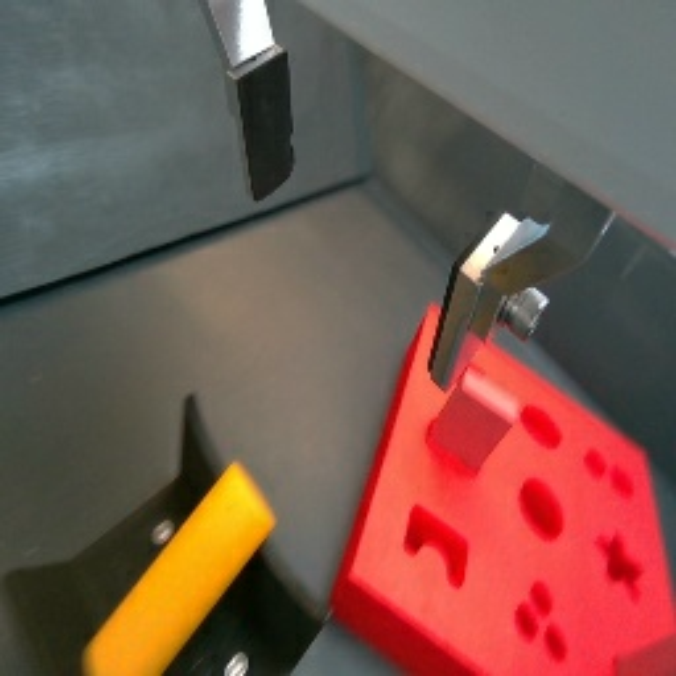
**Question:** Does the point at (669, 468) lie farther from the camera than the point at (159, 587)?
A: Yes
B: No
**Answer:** A

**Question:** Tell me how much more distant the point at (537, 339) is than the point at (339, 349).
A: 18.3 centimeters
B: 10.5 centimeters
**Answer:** B

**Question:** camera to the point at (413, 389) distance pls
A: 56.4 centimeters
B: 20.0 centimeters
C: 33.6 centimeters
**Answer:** C

